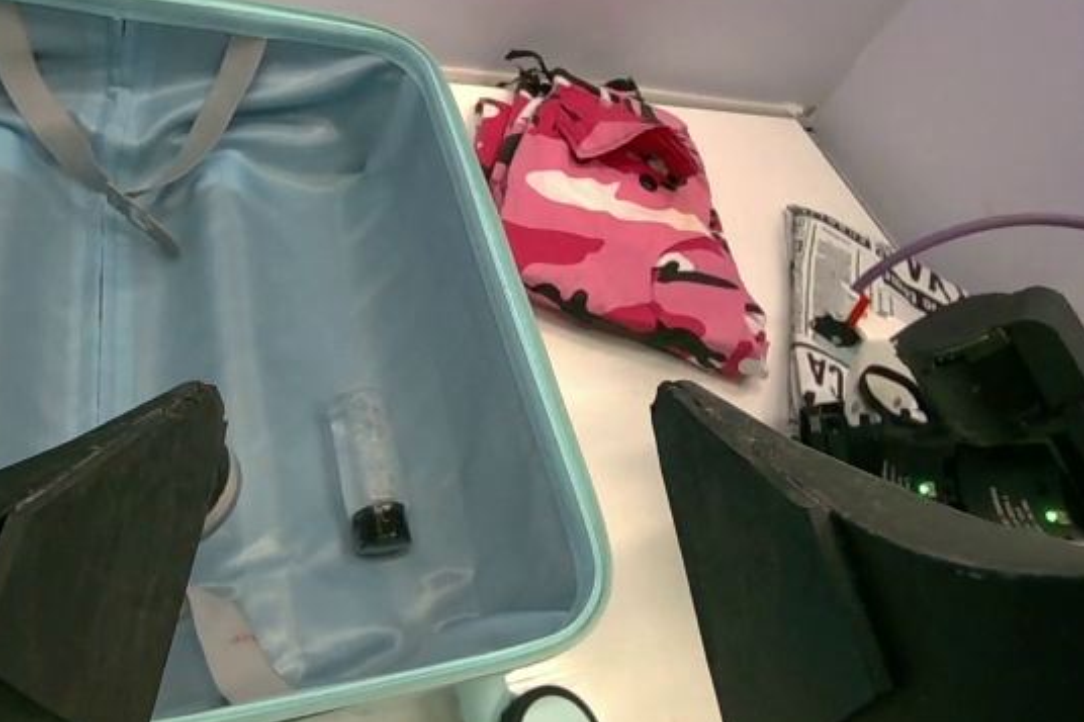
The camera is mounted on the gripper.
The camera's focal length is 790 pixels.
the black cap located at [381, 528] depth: 42.5 cm.
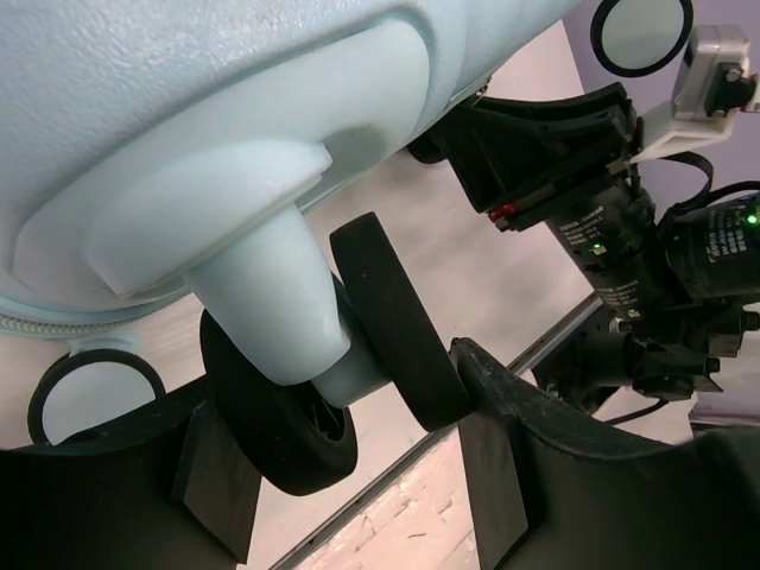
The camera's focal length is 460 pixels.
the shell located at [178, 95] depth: 6.7 cm.
